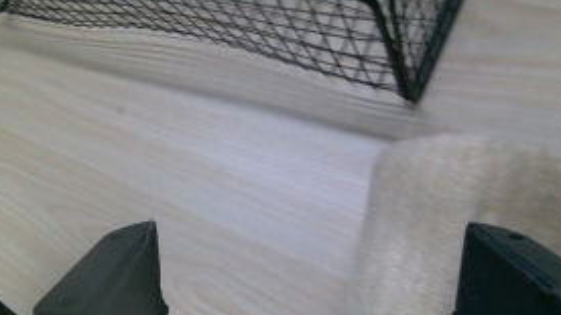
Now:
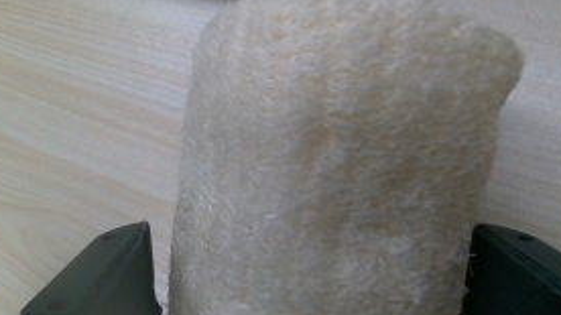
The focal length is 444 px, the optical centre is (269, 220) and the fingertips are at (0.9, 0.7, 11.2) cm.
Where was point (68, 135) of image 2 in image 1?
[227, 209]
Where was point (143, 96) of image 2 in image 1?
[294, 188]
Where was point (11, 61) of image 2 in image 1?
[190, 156]
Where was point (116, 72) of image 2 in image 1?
[276, 170]
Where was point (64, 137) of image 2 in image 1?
[223, 210]
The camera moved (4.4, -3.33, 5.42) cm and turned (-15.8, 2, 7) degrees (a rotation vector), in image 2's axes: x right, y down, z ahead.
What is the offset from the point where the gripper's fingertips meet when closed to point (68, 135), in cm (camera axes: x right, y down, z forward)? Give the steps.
In image 1: (227, 209)
Lens distortion: small
With the camera's turn undone = (227, 209) rotated by (15.8, -2, -7) degrees = (200, 89)
Shift in x = 200 - 68 = 132 px
Pixels from centre = 200 - 269 = -69 px
Depth = (focal length * move right - pixels from centre * move ahead) / shift = (444 * 4.4 - (-69) * 5.42) / 132 = (1953.6 - (-373.98)) / 132 = 2327.58 / 132 = 17.6 cm
Right of the camera = (x - centre x) * depth / focal length = (68 - 269) * 17.6 / 444 = -8.0 cm
Down from the camera = (y - centre y) * depth / focal length = (135 - 220) * 17.6 / 444 = -3.4 cm
Offset = (right, down, depth) - fingertips = (-8.0, -3.4, 17.6) - (0.9, 0.7, 11.2) = (-8.9, -4.1, 6.4) cm
Between the fingers? no
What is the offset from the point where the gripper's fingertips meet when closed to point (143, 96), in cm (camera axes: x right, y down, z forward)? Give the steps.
In image 1: (294, 188)
Lens distortion: small
With the camera's turn undone = (294, 188) rotated by (15.8, -2, -7) degrees = (267, 57)
Shift in x = 267 - 143 = 124 px
Pixels from centre = 267 - 269 = -2 px
Depth = (focal length * move right - pixels from centre * move ahead) / shift = (444 * 4.4 - (-2) * 5.42) / 124 = (1953.6 - (-10.84)) / 124 = 1964.44 / 124 = 15.8 cm
Right of the camera = (x - centre x) * depth / focal length = (143 - 269) * 15.8 / 444 = -4.5 cm
Down from the camera = (y - centre y) * depth / focal length = (96 - 220) * 15.8 / 444 = -4.4 cm
Offset = (right, down, depth) - fingertips = (-4.5, -4.4, 15.8) - (0.9, 0.7, 11.2) = (-5.4, -5.1, 4.6) cm
Between the fingers? no
